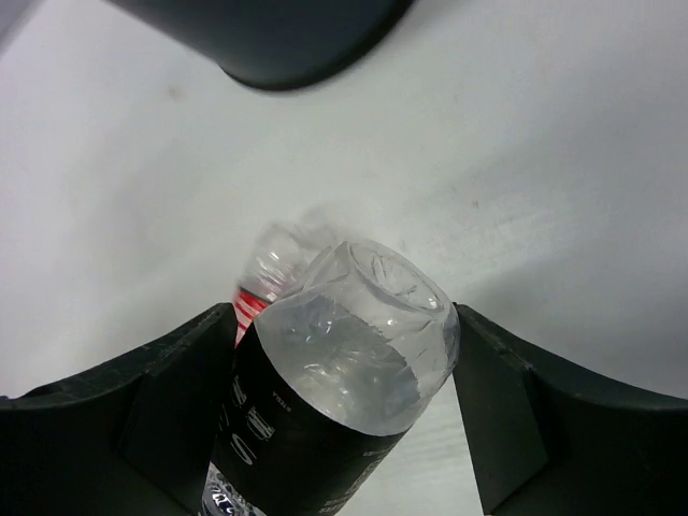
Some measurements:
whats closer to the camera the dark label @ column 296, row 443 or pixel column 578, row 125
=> the dark label @ column 296, row 443
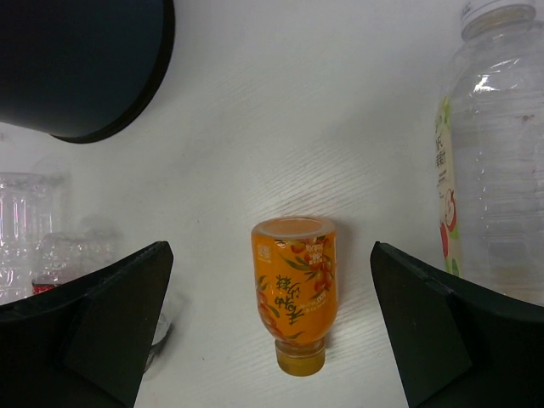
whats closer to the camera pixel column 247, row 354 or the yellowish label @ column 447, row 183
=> the yellowish label @ column 447, row 183
